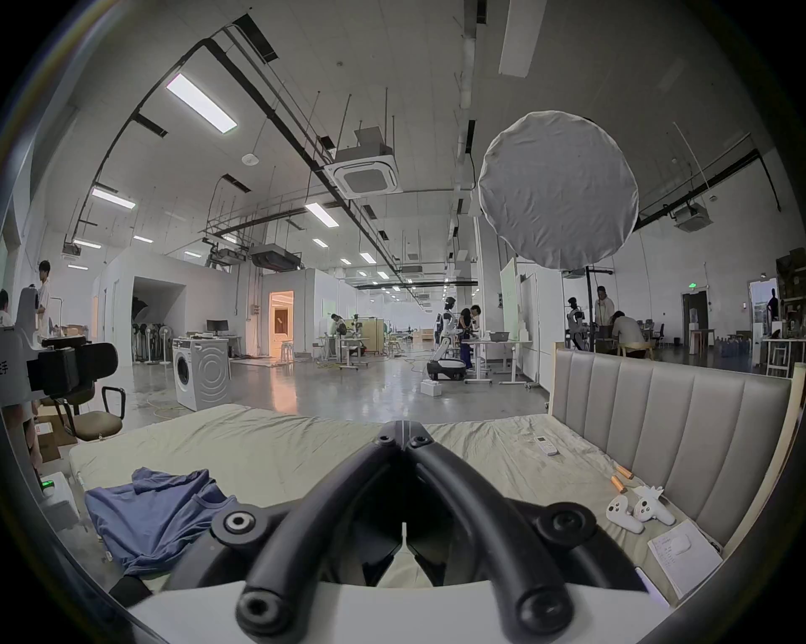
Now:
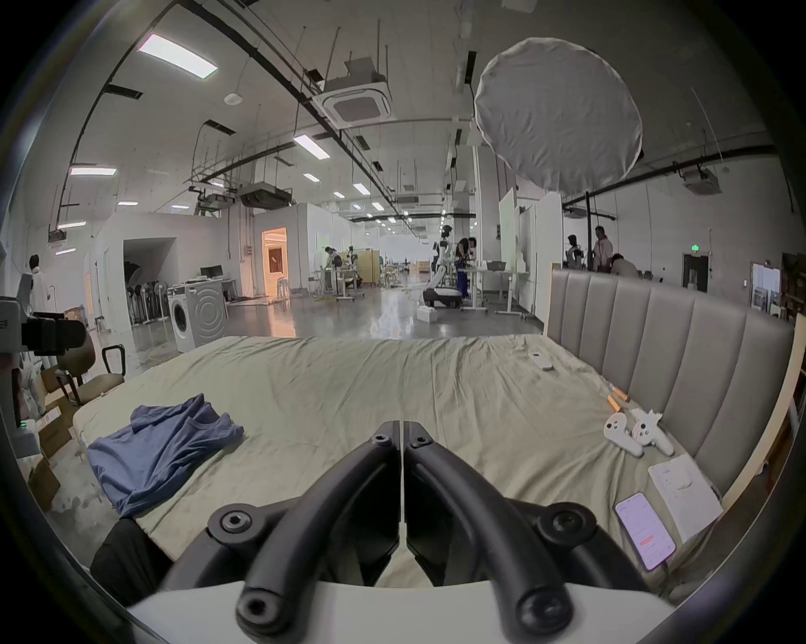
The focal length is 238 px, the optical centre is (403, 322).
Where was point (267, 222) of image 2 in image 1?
[275, 284]
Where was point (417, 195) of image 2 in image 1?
[421, 264]
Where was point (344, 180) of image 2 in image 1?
[351, 248]
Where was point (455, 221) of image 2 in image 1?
[458, 289]
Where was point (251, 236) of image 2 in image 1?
[259, 296]
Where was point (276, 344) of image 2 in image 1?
[281, 421]
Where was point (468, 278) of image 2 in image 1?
[472, 348]
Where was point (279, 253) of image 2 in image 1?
[285, 315]
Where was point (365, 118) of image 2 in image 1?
[372, 190]
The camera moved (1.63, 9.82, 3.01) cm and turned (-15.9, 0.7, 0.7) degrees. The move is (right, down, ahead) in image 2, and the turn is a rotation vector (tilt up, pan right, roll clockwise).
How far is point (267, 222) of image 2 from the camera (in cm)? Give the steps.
Match in image 1: (275, 284)
Lens distortion: too large to triangulate
Depth by eye: about 671.6 cm
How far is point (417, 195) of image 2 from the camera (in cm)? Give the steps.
Match in image 1: (421, 264)
Lens distortion: too large to triangulate
Depth by eye: about 753.8 cm
